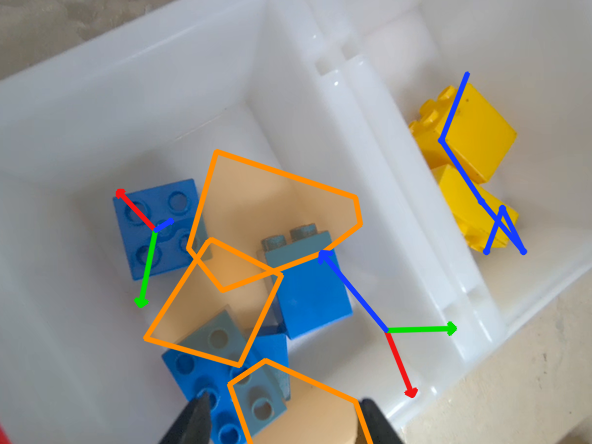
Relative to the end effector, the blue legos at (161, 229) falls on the left.
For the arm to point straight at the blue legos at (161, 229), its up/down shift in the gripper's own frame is 0.03 m up.
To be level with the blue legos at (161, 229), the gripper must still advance 0.05 m.
